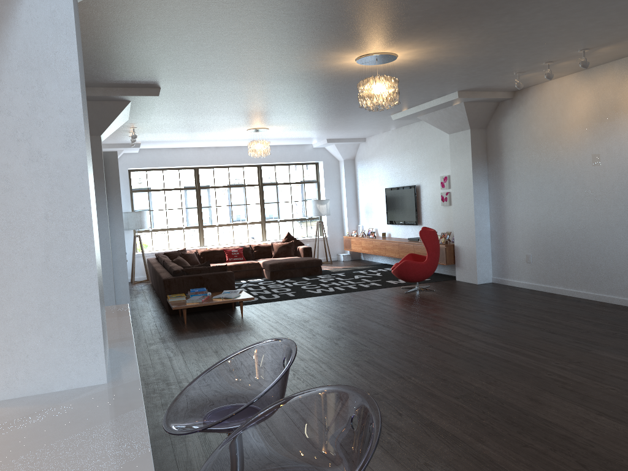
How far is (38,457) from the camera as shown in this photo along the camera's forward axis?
1.51m

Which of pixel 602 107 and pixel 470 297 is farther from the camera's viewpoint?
pixel 470 297

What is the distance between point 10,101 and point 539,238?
7.47 m

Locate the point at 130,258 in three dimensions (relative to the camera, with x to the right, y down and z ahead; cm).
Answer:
(-416, 52, 1231)

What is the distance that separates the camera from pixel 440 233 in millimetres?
10416

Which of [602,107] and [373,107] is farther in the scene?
[602,107]

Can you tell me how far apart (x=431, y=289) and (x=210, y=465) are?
7678mm

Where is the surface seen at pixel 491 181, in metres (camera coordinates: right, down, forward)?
(2.90, -0.89, 8.89)

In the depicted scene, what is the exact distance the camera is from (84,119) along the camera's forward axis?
216 cm

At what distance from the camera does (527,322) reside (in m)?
6.17

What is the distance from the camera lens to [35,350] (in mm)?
2046

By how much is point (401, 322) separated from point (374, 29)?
3425 millimetres

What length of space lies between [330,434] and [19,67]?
170cm

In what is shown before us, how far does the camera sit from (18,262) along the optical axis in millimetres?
2016

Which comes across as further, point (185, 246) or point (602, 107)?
point (185, 246)

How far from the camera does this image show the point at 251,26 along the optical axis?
447 cm

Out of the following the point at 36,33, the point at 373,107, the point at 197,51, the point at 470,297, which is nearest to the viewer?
the point at 36,33

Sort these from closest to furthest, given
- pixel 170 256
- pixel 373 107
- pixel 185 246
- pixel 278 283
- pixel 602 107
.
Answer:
pixel 373 107 < pixel 602 107 < pixel 278 283 < pixel 170 256 < pixel 185 246

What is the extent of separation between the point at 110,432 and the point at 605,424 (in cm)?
310

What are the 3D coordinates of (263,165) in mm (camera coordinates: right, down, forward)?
(-1272, -1750, 13674)

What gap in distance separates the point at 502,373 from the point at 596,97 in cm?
423

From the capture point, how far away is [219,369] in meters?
2.14

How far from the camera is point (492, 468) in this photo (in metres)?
2.98
